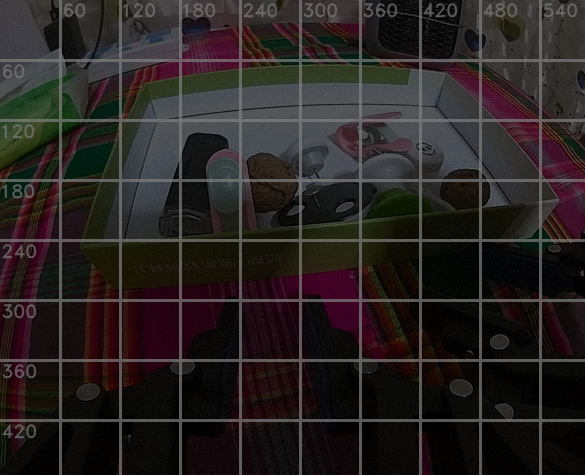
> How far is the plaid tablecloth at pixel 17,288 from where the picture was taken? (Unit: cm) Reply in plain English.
12.6 cm.
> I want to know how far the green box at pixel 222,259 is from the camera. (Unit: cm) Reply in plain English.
About 12.1 cm.
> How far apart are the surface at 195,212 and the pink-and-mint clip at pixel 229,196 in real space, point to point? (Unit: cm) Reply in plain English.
About 2.4 cm, straight-line.
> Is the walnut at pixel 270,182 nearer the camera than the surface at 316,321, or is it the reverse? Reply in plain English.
Looks like the surface at 316,321.
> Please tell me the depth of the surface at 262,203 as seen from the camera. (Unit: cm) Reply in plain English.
14.6 cm from the camera.
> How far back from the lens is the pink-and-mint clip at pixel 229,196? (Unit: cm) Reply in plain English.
The depth is 12.3 cm.
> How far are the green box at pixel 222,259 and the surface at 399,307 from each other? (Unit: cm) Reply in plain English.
My estimate is 7.9 cm.
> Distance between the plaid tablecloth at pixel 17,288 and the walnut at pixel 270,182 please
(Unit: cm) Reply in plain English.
My estimate is 15.7 cm.
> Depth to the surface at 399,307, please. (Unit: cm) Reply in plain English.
I'd estimate 13.2 cm.
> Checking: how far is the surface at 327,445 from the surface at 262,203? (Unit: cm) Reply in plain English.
That's roughly 10.8 cm.
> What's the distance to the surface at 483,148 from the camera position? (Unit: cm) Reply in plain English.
Somewhere near 19.4 cm.
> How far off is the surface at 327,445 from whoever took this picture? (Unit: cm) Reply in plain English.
Its depth is about 9.7 cm.
